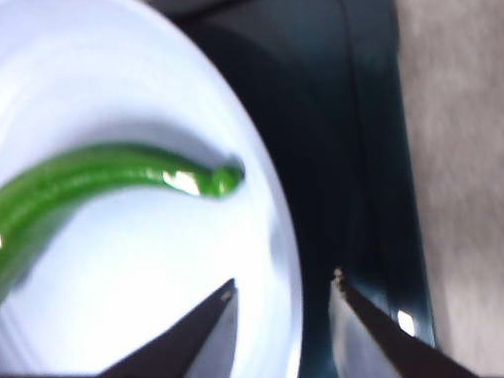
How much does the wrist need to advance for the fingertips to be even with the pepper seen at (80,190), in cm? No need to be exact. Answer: 5 cm along the approach axis.
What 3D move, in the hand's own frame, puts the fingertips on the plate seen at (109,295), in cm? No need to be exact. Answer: The gripper should go 7 cm left, 3 cm down and 6 cm forward.
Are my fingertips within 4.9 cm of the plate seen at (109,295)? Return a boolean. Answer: false
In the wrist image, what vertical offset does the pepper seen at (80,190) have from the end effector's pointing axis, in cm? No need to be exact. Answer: 2 cm up in the wrist view.
